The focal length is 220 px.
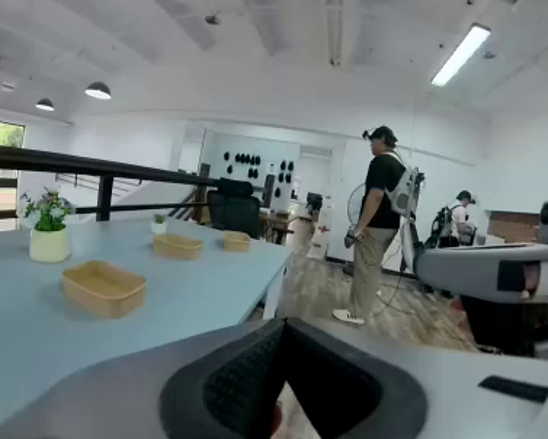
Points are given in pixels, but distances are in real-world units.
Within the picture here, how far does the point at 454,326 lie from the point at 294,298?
6.502ft

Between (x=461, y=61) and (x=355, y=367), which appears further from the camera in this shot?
(x=461, y=61)

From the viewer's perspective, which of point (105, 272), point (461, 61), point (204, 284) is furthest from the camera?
point (461, 61)

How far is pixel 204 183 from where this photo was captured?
1.85m

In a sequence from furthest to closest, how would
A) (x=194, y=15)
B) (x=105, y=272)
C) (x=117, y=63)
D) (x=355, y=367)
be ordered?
(x=117, y=63) → (x=194, y=15) → (x=105, y=272) → (x=355, y=367)

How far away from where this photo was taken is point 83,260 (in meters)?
0.48

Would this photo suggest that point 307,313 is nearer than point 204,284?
No

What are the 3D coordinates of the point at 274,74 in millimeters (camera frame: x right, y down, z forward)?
(-17, -2736, 3674)

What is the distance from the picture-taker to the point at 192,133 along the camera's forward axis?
5.50 metres

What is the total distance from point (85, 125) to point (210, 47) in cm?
426.1

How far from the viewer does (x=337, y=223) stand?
3941mm

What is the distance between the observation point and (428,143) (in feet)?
10.58

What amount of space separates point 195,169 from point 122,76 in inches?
123.87

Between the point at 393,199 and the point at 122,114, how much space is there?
19.782 ft

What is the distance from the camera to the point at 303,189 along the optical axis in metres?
5.53

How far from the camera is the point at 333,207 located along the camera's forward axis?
3955 mm

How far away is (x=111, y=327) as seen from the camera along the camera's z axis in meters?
0.31

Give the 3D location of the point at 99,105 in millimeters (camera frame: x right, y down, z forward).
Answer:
(-4685, -2980, 4561)

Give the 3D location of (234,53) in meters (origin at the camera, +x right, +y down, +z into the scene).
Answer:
(-0.823, -3.364, 3.749)

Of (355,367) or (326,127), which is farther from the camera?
(326,127)

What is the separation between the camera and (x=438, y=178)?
3318 mm

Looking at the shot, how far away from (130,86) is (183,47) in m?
1.82

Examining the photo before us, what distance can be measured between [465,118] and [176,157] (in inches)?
229.24
